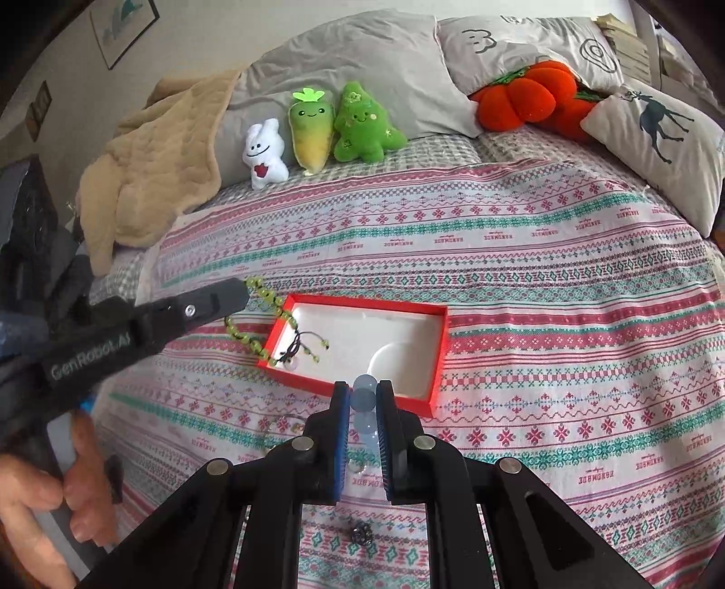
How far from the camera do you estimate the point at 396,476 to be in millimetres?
66

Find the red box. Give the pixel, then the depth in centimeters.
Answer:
(442,345), 23.6 centimeters

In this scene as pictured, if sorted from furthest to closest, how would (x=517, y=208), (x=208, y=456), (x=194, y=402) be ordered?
1. (x=517, y=208)
2. (x=194, y=402)
3. (x=208, y=456)

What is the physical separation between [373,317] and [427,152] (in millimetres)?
482

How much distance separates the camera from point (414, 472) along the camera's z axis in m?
0.07

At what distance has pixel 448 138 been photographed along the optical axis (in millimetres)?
601

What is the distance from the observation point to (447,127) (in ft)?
1.93

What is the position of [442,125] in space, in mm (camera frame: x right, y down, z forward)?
(207, -505, 584)

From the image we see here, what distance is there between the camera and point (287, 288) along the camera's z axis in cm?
38.5

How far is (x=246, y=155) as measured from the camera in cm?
58.9

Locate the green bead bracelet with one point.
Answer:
[272, 313]

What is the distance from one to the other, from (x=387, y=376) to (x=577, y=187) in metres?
0.38

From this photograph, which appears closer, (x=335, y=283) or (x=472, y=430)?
(x=472, y=430)

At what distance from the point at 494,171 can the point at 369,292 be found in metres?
0.30

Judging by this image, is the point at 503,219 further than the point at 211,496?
Yes

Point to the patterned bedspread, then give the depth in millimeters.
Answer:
[567,295], 276 millimeters

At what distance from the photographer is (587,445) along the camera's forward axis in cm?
17.9

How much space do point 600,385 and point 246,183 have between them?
3.014 ft

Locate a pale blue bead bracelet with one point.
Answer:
(365, 390)

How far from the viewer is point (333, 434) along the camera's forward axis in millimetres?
81

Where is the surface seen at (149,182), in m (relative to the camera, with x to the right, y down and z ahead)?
(-0.756, -0.480, 0.681)
